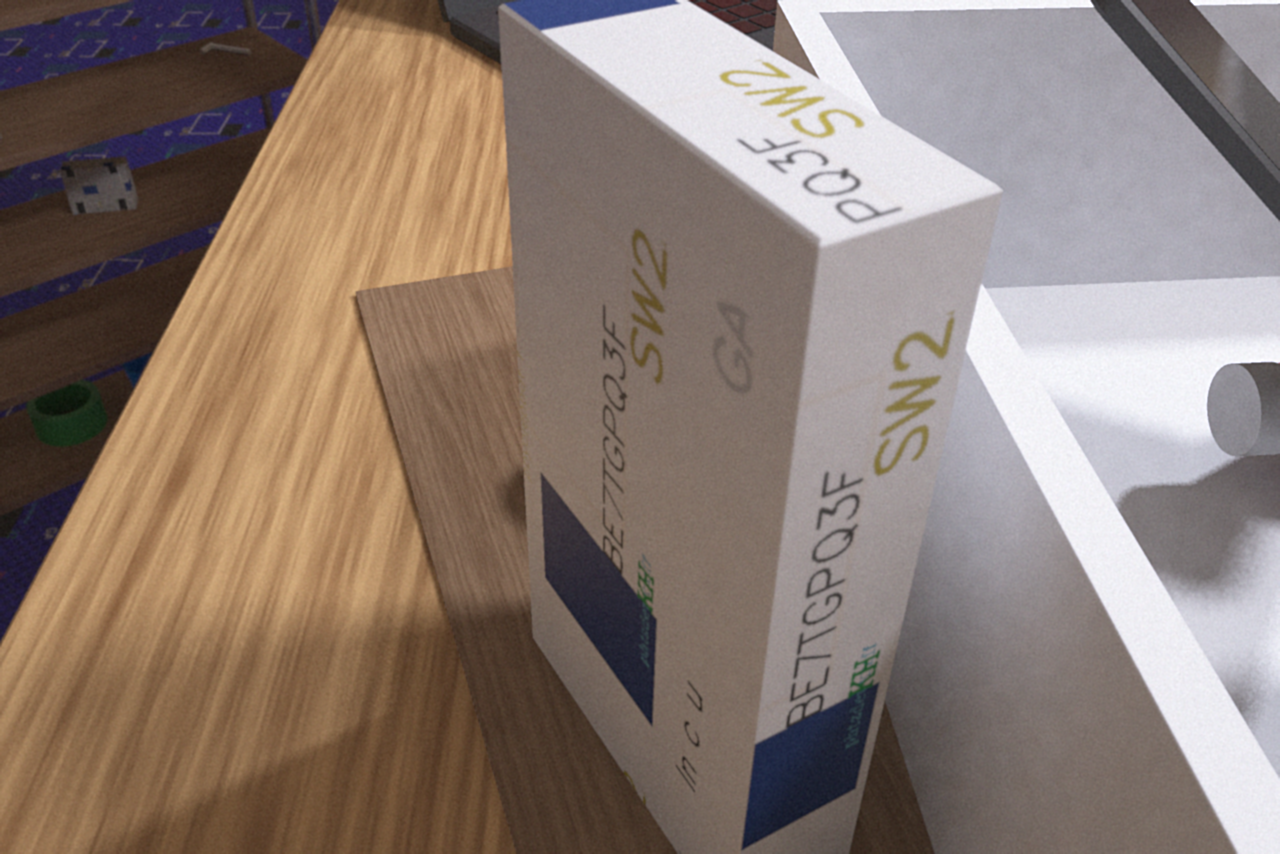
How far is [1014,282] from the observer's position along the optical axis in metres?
0.499

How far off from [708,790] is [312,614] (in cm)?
14.9

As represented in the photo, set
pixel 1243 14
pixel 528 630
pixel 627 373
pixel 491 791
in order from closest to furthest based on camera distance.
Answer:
pixel 627 373, pixel 491 791, pixel 528 630, pixel 1243 14

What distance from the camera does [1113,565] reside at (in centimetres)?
21.2

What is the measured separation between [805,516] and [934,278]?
1.78 inches

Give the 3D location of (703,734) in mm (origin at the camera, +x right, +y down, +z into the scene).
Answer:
(14, 66, 259)

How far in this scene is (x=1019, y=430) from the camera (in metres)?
0.240

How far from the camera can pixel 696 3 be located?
2.388ft

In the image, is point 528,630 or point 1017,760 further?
point 528,630

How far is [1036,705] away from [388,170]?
0.437m

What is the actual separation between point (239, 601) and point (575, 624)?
116mm

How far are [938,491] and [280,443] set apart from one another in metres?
0.240

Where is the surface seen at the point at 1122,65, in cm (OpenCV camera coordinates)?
(17.7, -13.3, 44.3)

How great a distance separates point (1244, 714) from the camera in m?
0.332

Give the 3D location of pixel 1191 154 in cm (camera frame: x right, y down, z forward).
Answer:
(21.5, -10.6, 46.9)

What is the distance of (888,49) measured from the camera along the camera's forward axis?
429mm

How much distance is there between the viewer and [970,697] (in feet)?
0.886

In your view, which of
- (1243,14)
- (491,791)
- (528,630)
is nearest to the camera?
(491,791)

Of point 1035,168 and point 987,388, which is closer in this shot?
point 987,388

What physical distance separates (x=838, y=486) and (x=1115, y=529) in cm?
5.6

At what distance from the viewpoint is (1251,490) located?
0.405 metres

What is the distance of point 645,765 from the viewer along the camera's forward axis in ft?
0.981

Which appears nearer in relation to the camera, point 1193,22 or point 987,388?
point 987,388
